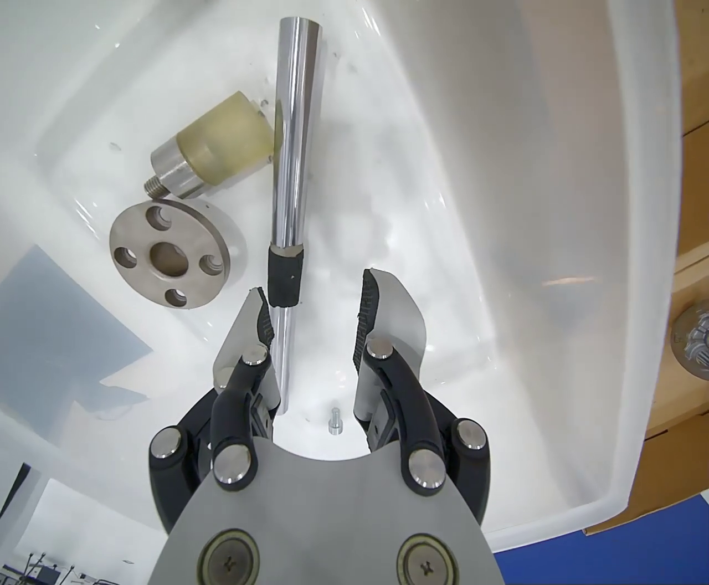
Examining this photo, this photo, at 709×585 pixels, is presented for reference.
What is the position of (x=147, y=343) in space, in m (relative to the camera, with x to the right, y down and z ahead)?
(-0.135, 0.042, 0.182)

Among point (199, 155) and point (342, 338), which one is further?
point (342, 338)

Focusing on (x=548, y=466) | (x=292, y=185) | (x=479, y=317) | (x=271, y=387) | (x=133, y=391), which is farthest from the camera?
(x=548, y=466)

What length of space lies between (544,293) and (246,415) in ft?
0.576

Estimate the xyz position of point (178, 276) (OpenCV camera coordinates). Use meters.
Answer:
(-0.081, -0.004, 0.132)

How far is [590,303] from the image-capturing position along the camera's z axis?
0.159m

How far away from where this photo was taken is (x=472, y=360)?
0.624 feet

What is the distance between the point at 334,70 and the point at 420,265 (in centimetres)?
10.1

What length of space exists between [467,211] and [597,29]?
0.090 metres

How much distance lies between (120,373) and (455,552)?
24.4 centimetres

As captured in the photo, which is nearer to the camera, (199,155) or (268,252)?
(199,155)

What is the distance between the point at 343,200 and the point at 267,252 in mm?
51

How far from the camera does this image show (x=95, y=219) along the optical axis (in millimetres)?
136

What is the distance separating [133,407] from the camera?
0.221m

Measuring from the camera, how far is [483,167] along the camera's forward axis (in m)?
0.121

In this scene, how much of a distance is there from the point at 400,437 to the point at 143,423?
271mm

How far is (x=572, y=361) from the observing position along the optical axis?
0.186 meters

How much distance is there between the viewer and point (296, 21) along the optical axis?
9.2cm

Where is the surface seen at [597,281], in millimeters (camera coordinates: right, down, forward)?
(158, -1, 151)

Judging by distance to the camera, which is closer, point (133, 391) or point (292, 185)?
point (292, 185)

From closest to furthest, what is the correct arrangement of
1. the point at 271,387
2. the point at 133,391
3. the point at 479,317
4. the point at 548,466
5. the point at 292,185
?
the point at 271,387 < the point at 292,185 < the point at 479,317 < the point at 133,391 < the point at 548,466

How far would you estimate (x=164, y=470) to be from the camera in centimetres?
6.3

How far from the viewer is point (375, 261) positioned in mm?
150
